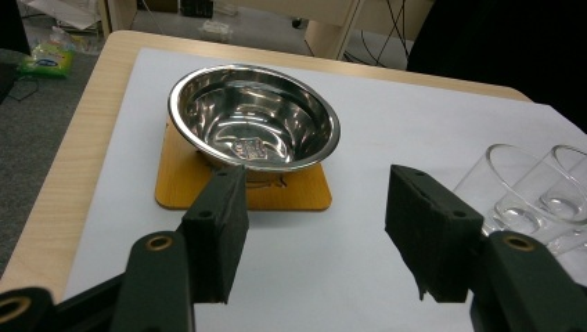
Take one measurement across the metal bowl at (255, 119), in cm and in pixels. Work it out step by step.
Physical size: about 13.2 cm
Edges: (170, 100), (337, 136)
Apparent size = sqrt((337 - 170)^2 + (136 - 100)^2) = 171 px
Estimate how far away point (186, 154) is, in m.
0.252
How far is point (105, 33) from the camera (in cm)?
143.3
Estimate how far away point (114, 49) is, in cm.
37.7
